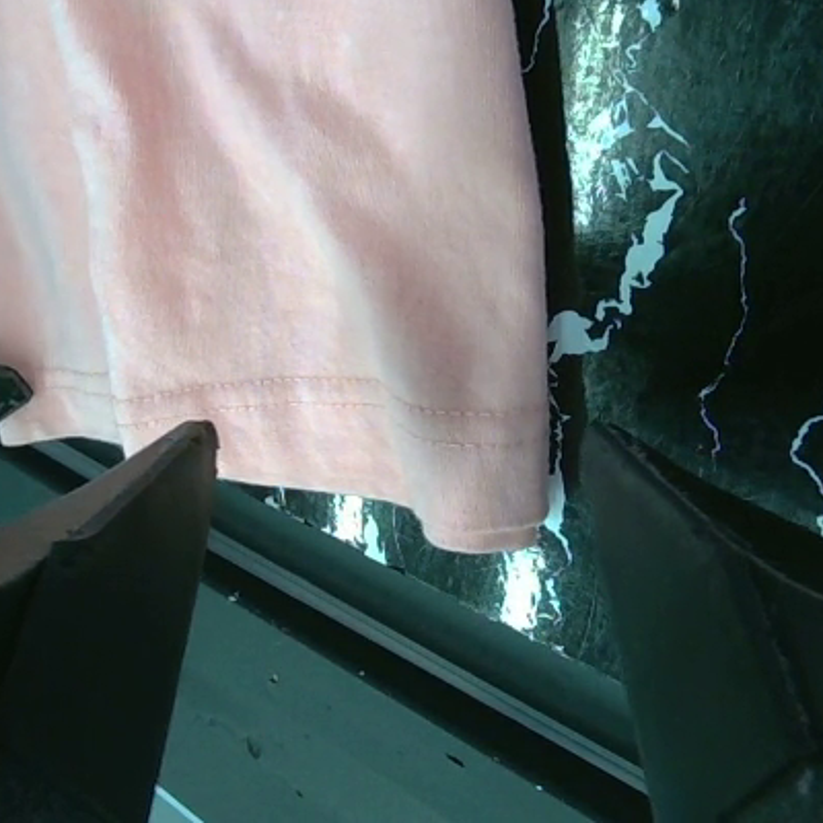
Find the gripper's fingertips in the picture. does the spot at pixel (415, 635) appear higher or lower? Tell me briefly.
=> The spot at pixel (415, 635) is lower in the picture.
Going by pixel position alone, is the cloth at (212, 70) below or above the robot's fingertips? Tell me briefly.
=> In the 2D image, the cloth at (212, 70) is above the robot's fingertips.
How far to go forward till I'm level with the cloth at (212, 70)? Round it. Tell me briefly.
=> 8 cm more.
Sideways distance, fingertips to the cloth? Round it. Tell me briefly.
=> Estimate: 4 cm to the left.
